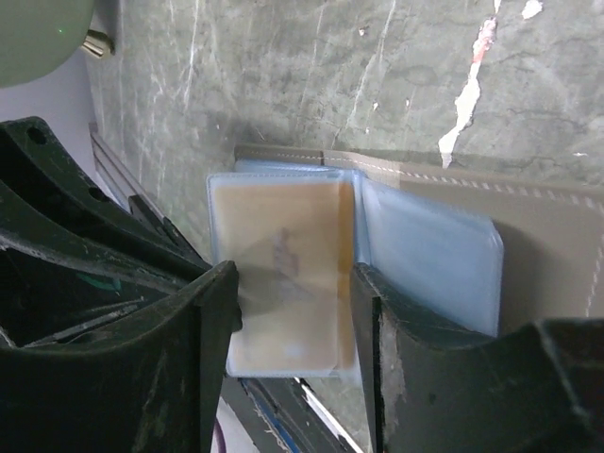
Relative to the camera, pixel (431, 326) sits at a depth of 8.0 centimetres.
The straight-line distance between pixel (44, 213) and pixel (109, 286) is 4.8 centimetres.
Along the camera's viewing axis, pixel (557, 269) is 9.6 centimetres out.
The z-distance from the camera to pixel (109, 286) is 14.2 centimetres.
